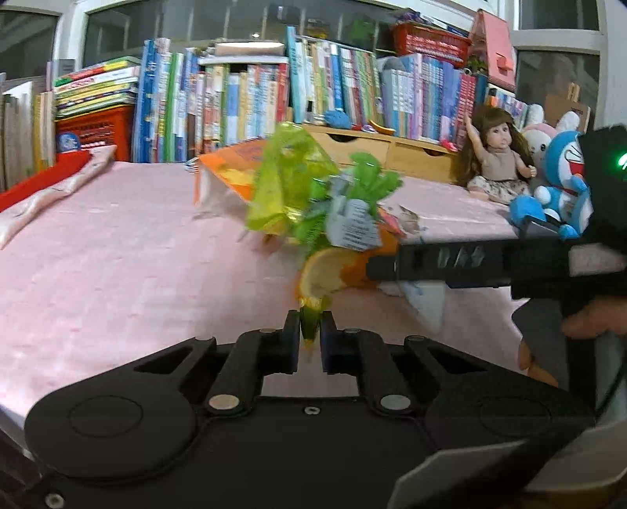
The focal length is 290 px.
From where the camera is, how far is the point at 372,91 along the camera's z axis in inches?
25.31

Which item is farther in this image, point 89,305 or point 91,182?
point 91,182

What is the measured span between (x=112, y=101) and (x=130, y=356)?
59.8 cm

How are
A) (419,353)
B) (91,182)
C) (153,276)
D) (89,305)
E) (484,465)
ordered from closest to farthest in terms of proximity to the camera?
(484,465) < (419,353) < (89,305) < (153,276) < (91,182)

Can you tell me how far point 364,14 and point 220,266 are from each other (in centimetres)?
90.3

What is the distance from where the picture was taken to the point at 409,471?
0.038m

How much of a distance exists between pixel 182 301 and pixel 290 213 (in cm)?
10.9

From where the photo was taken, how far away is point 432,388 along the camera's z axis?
0.066 meters

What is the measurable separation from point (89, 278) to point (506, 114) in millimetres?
806

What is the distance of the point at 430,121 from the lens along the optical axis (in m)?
0.662

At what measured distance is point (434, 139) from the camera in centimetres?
68.3

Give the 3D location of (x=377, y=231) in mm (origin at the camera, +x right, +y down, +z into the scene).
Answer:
(48, -11, 208)

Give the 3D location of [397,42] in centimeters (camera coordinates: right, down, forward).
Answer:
(23.1, -55.0, 61.9)

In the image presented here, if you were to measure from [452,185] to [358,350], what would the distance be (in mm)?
675

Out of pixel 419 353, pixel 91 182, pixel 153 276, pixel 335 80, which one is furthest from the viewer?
pixel 335 80

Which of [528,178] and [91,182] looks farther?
[528,178]

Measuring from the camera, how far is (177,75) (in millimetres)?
522

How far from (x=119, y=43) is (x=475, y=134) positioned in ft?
3.635

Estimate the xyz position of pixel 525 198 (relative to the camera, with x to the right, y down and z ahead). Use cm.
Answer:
(39.3, -9.0, 42.8)

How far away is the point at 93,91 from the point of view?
0.457 metres

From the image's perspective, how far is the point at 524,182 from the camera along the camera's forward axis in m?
0.548

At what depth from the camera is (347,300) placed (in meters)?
0.231

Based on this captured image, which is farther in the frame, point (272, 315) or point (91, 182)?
point (91, 182)
